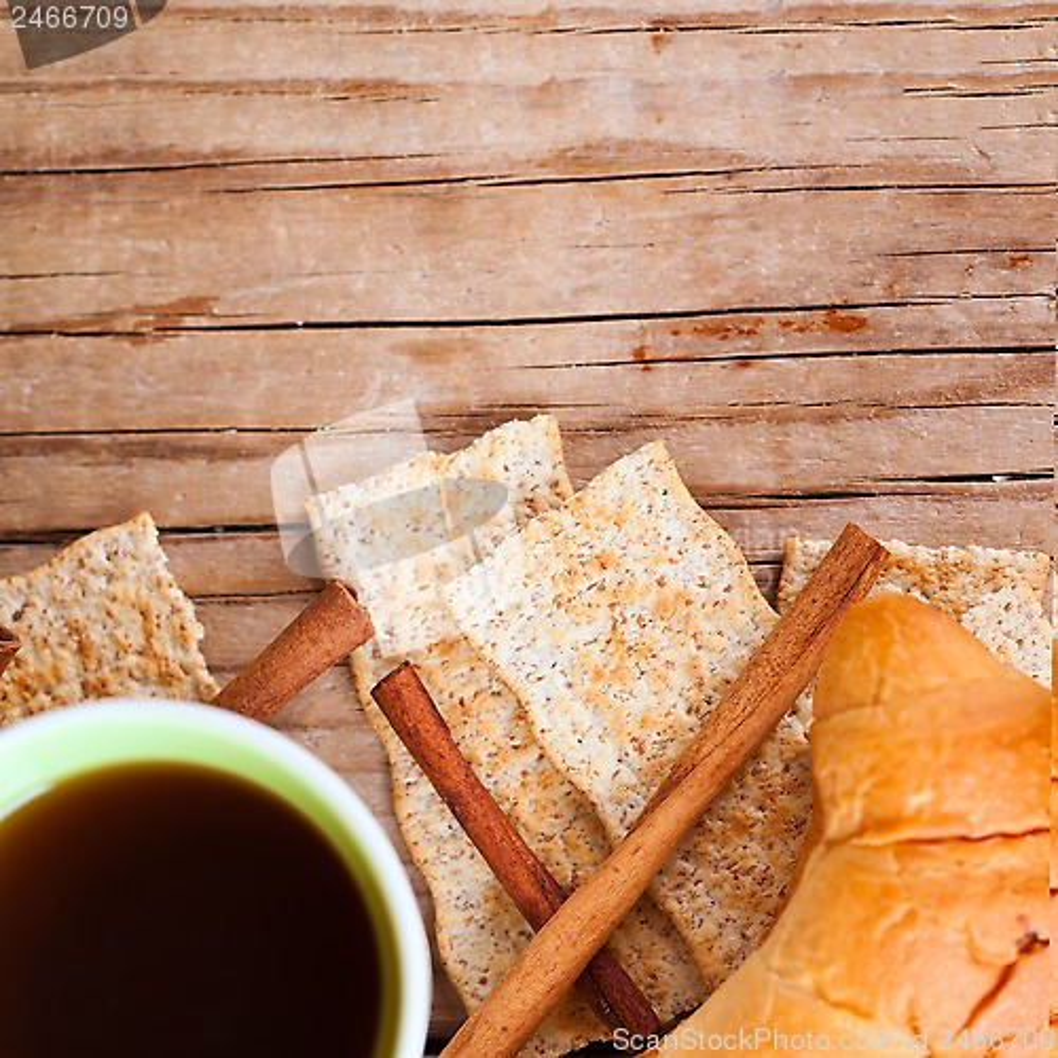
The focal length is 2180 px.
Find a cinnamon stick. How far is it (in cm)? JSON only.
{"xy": [502, 841], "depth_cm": 41.4}
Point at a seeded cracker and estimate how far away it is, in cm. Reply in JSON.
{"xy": [648, 684], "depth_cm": 42.2}
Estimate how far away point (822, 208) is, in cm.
43.4
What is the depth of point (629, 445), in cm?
43.4
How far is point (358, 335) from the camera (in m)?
0.434
